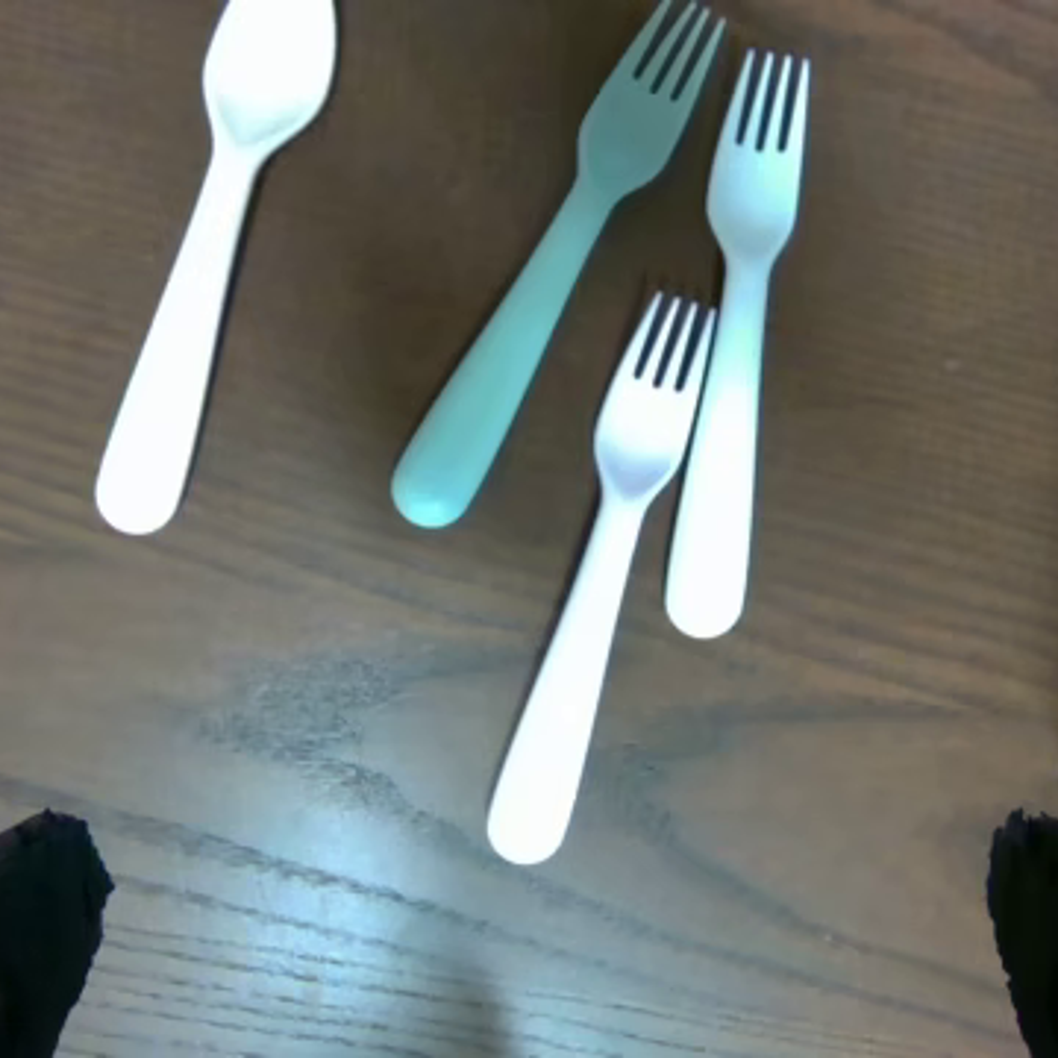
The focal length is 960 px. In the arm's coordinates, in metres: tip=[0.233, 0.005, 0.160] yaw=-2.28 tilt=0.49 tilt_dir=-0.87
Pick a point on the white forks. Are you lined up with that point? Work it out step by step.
White forks: pixel (603, 559)
Going straight down, the gripper lands at: (478, 665)
Gap right in the image ≈ 0.035 m
Gap up in the image ≈ 0.030 m
Image right, in the arm's axes = (cos(yaw), sin(yaw)) = (cos(-2.28), sin(-2.28)) = (-0.651, -0.759)
Image up, in the arm's axes = (-sin(yaw), cos(yaw)) = (0.759, -0.651)
Move = gap right · image right + gap up · image up = 0.035 · (-0.651, -0.759) + 0.030 · (0.759, -0.651) = (0.000, -0.046) m
Goal = tip + move = (0.233, 0.005) + (0.000, -0.046) = (0.233, -0.041) m
Distance to move = √(0.000² + (-0.046)²) = 0.046 m
Lined up (within 0.02 m)? 0.046 ≥ 0.02, so no
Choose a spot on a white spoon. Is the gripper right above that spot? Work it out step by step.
White spoon: pixel (213, 248)
Going straight down, the gripper lands at: (478, 665)
Gap right in the image ≈ -0.074 m
Gap up in the image ≈ 0.113 m
Image right, in the arm's axes = (cos(yaw), sin(yaw)) = (cos(-2.28), sin(-2.28)) = (-0.651, -0.759)
Image up, in the arm's axes = (-sin(yaw), cos(yaw)) = (0.759, -0.651)
Move = gap right · image right + gap up · image up = -0.074 · (-0.651, -0.759) + 0.113 · (0.759, -0.651) = (0.134, -0.017) m
Goal = tip + move = (0.233, 0.005) + (0.134, -0.017) = (0.367, -0.012) m
Distance to move = √(0.134² + (-0.017)²) = 0.135 m
Lined up (within 0.02 m)? 0.135 ≥ 0.02, so no
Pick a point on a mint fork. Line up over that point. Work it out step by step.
Mint fork: pixel (545, 280)
Going straight down, the gripper lands at: (478, 665)
Gap right in the image ≈ 0.017 m
Gap up in the image ≈ 0.107 m
Image right, in the arm's axes = (cos(yaw), sin(yaw)) = (cos(-2.28), sin(-2.28)) = (-0.651, -0.759)
Image up, in the arm's axes = (-sin(yaw), cos(yaw)) = (0.759, -0.651)
Move = gap right · image right + gap up · image up = 0.017 · (-0.651, -0.759) + 0.107 · (0.759, -0.651) = (0.070, -0.083) m
Goal = tip + move = (0.233, 0.005) + (0.070, -0.083) = (0.303, -0.078) m
Distance to move = √(0.070² + (-0.083)²) = 0.109 m
Lined up before the move (within 0.02 m)? 0.109 ≥ 0.02, so no
